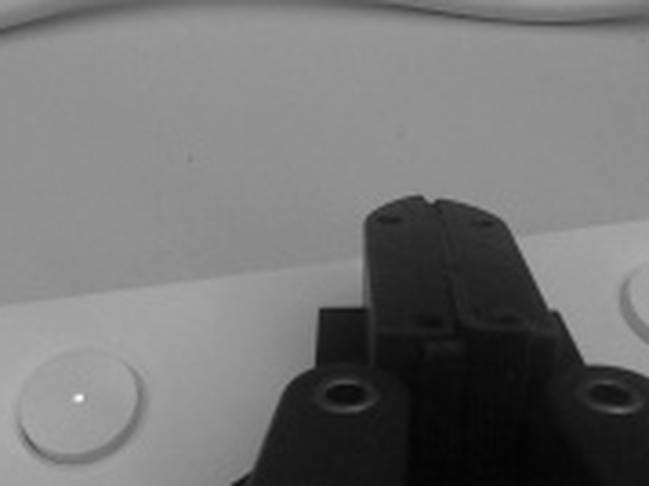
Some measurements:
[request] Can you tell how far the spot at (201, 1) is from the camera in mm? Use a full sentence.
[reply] By my estimate, the spot at (201, 1) is 199mm from the camera.
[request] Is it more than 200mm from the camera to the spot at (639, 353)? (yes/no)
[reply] No.
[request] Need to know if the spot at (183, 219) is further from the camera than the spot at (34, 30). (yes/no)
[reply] No.
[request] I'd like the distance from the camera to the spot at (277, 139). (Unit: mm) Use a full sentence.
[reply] The range from the camera to the spot at (277, 139) is 172mm.
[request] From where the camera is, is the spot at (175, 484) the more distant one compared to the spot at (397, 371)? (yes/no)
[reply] Yes.
